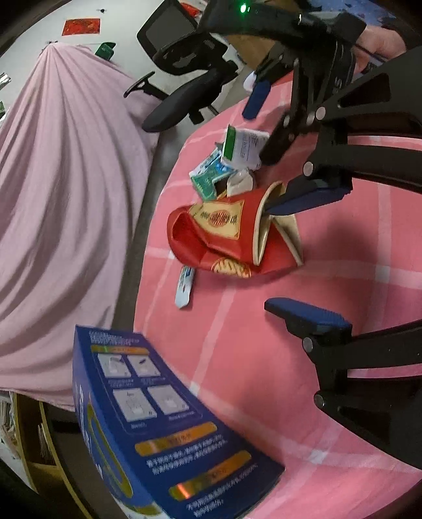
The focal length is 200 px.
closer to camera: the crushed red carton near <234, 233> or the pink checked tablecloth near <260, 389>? Pretty sure it's the pink checked tablecloth.
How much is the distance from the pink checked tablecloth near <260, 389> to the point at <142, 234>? 1.062 m or so.
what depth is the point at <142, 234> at Estimated at 1.037 m.
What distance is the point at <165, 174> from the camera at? Close to 1.114 m.
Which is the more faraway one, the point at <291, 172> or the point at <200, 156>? The point at <200, 156>, I'd say.
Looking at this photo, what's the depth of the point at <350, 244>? It's about 0.097 m away.
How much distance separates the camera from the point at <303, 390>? The depth is 0.083 m.
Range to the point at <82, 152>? Depth: 0.680 m.
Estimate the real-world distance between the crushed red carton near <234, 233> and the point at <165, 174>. Roughly 1.158 m in a straight line.
